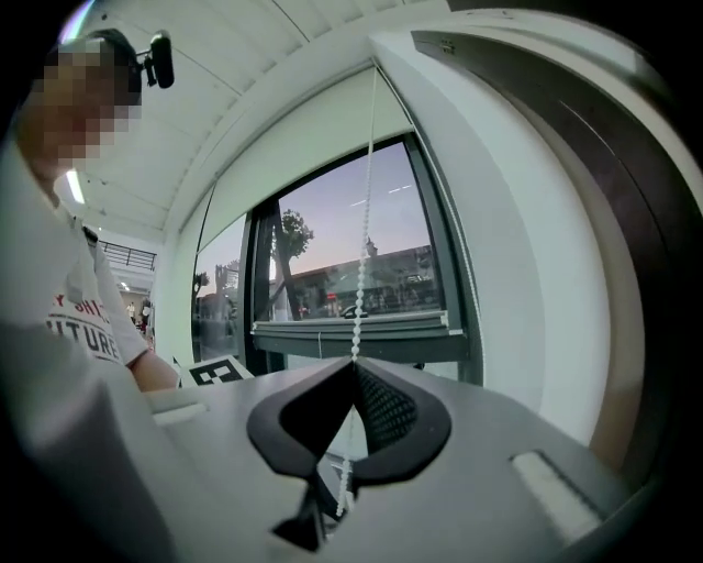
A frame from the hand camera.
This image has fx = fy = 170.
Less than 17 cm between the lens and pixel (492, 297)? No
What's the z-distance of pixel (227, 145) from the camera in cm? Tell me briefly. Pixel (227, 145) is at a depth of 98.4 cm.
Find the distance between pixel (326, 311) and the camera. I need it in cm. Tell me briefly. The picture puts pixel (326, 311) at a depth of 56.1 cm.
Which one is more in the foreground, pixel (487, 271) or pixel (221, 185)? Answer in a sentence. Of pixel (221, 185) and pixel (487, 271), the one nearer the lens is pixel (487, 271).
Check whether the distance from the camera to pixel (303, 261) is below 100 cm. Yes
How far back from the lens is pixel (357, 216) in cm? Tell me briefly. Looking through the camera, pixel (357, 216) is about 55.8 cm away.
